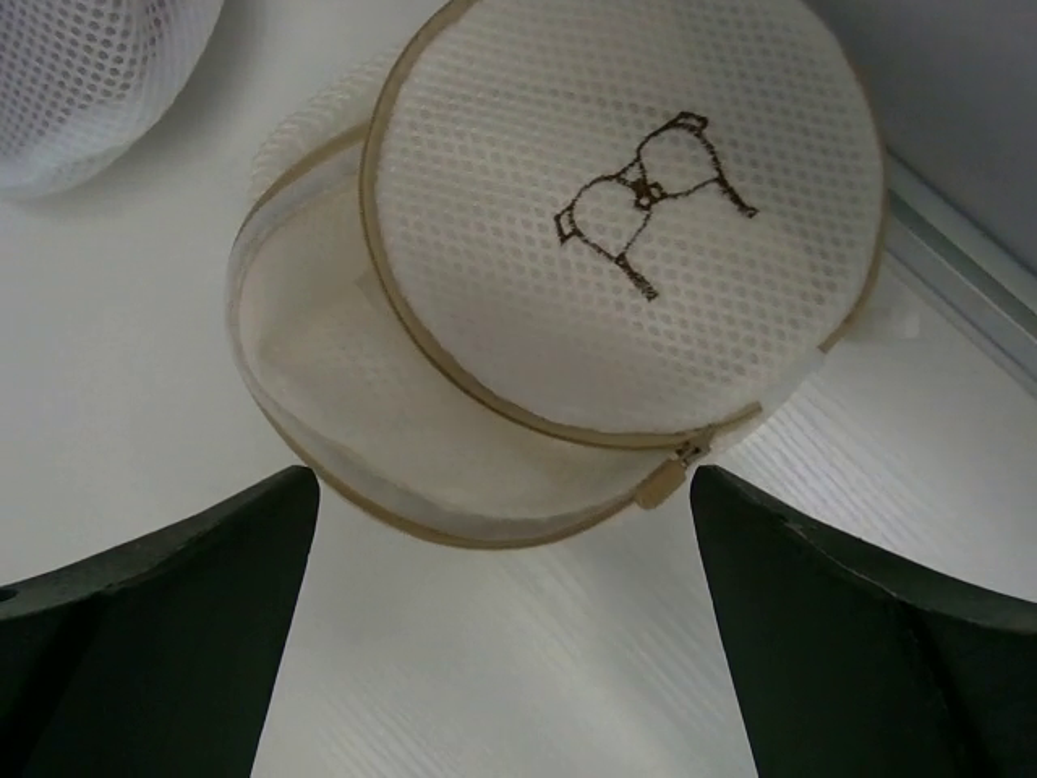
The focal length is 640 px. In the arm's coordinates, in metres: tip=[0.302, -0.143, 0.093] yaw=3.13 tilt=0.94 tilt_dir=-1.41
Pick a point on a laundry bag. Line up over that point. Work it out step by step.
Laundry bag: pixel (91, 68)
Where the gripper would land: (553, 463)
Gap right in the image ≈ -0.143 m
Gap up in the image ≈ 0.127 m
Image right, in the arm's axes = (cos(yaw), sin(yaw)) = (cos(3.13), sin(3.13)) = (-1.000, 0.012)
Image up, in the arm's axes = (-sin(yaw), cos(yaw)) = (-0.012, -1.000)
Move = gap right × image right + gap up × image up = -0.143 × (-1.000, 0.012) + 0.127 × (-0.012, -1.000) = (0.141, -0.129) m
New position = tip + move = (0.302, -0.143) + (0.141, -0.129) = (0.443, -0.272) m
Length of the move = √(0.141² + (-0.129)²) = 0.191 m
Lined up to begin with (within 0.02 m)? 0.191 ≥ 0.02, so no
